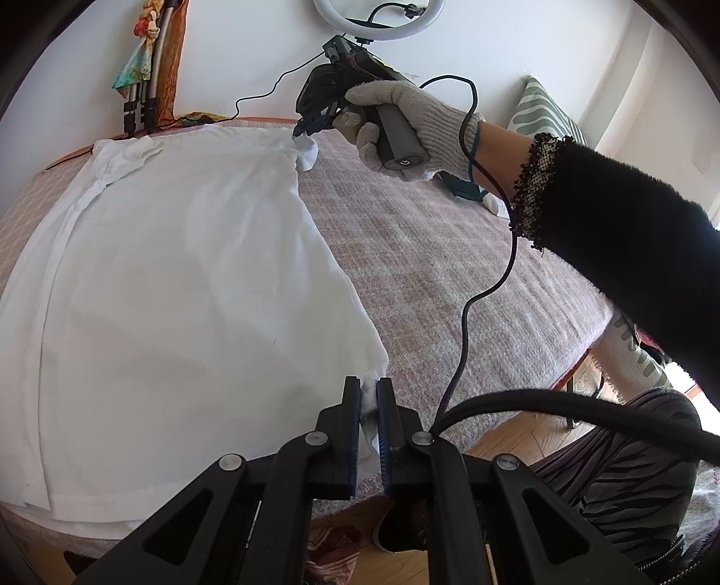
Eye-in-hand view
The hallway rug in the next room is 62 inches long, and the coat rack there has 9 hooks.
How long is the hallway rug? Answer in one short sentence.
The hallway rug is 62 inches long.

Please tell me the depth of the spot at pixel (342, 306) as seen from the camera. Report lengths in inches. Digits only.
7.3

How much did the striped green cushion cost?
Can't tell from the photo.

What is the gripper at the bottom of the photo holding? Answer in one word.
Cloth

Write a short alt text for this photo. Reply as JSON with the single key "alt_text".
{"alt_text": "A white garment spread on a plaid-covered surface, with a black gripper in front and a gloved hand holding another device behind it."}

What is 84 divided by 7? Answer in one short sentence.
84 divided by 7 is 12.

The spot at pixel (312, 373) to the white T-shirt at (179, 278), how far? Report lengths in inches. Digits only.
4.3

